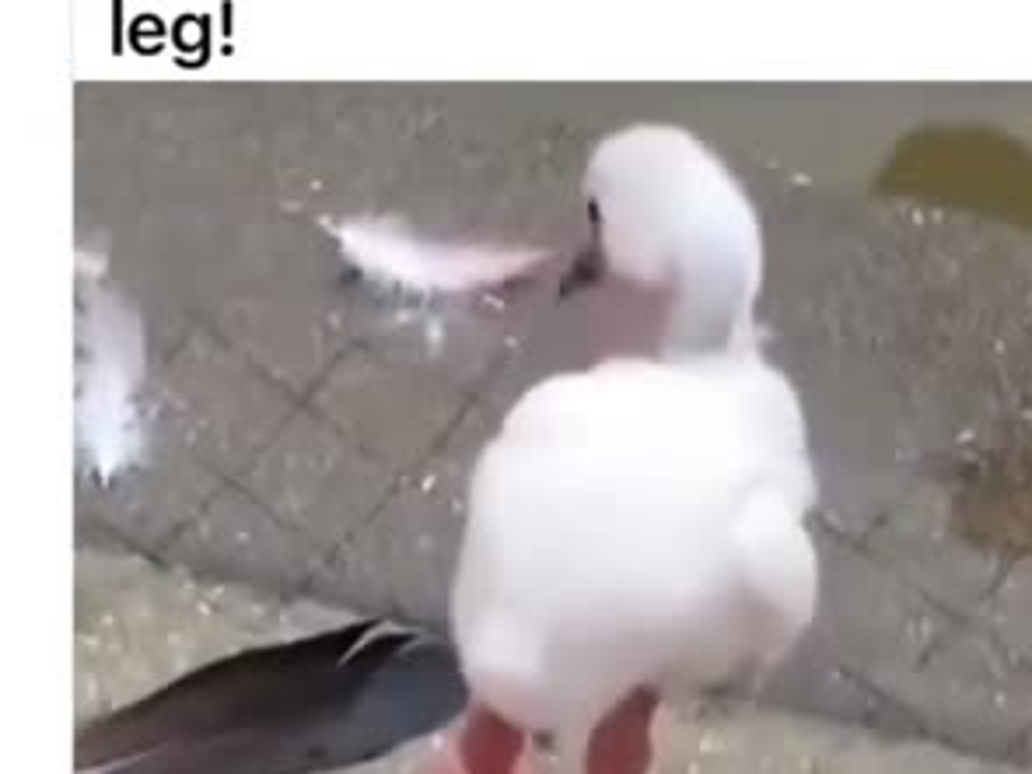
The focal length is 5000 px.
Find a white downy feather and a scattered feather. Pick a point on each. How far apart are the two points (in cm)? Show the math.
White downy feather: at (106, 372), depth: about 170.8 cm
Scattered feather: at (264, 719), depth: about 172.4 cm
Offset across the image: about 13.0 cm
Depth offset = 172.4 - 170.8 = 1.6 cm
Distance = sqrt(offset across the image^2 + depth offset^2) = sqrt(13.0^2 + 1.6^2) = 13.1 cm
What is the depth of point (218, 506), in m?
1.721
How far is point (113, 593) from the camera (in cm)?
170.5
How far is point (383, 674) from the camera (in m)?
1.719
